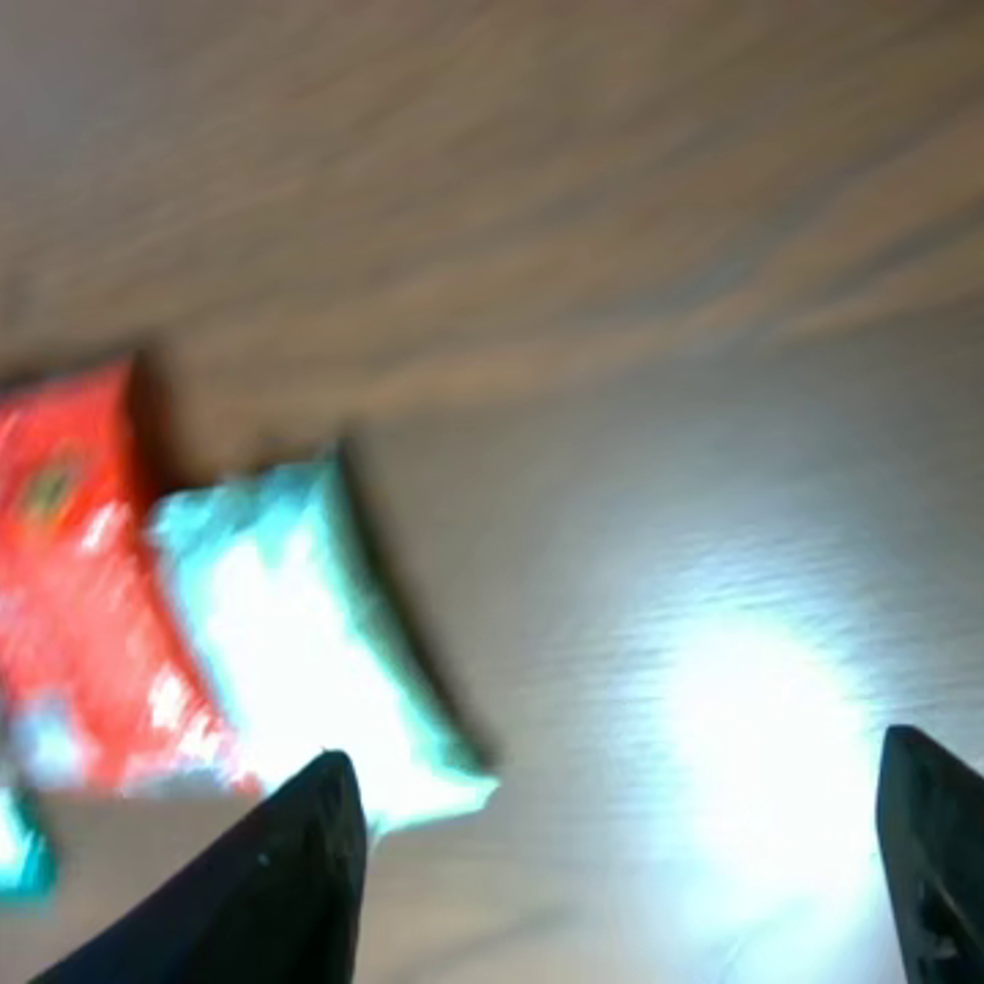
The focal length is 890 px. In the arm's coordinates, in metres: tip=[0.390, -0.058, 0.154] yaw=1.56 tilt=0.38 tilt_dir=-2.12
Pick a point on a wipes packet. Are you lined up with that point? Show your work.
Wipes packet: at (293, 627)
Where the gripper would land: (793, 481)
Offset right in the picture ~ -0.152 m
Offset up in the picture ~ -0.056 m
Picture right, in the arm's axes = (cos(yaw), sin(yaw)) = (cos(1.56), sin(1.56)) = (0.011, 1.000)
Picture up, in the arm's axes = (-sin(yaw), cos(yaw)) = (-1.000, 0.011)
Move = offset right * picture right + offset up * picture up = -0.152 * (0.011, 1.000) + (-0.056) * (-1.000, 0.011) = (0.054, -0.153) m
Target = tip + move = (0.390, -0.058) + (0.054, -0.153) = (0.444, -0.211) m
Length of the move = sqrt(0.054**2 + (-0.153)**2) = 0.162 m
Lined up (within 0.02 m)? 0.162 >= 0.02, so no
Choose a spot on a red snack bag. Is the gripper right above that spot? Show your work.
Red snack bag: at (20, 474)
Where the gripper would land: (793, 481)
Offset right in the picture ~ -0.264 m
Offset up in the picture ~ -0.013 m
Picture right, in the arm's axes = (cos(yaw), sin(yaw)) = (cos(1.56), sin(1.56)) = (0.011, 1.000)
Picture up, in the arm's axes = (-sin(yaw), cos(yaw)) = (-1.000, 0.011)
Move = offset right * picture right + offset up * picture up = -0.264 * (0.011, 1.000) + (-0.013) * (-1.000, 0.011) = (0.010, -0.264) m
Target = tip + move = (0.390, -0.058) + (0.010, -0.264) = (0.400, -0.322) m
Length of the move = sqrt(0.010**2 + (-0.264)**2) = 0.264 m
Lined up (within 0.02 m)? 0.264 >= 0.02, so no
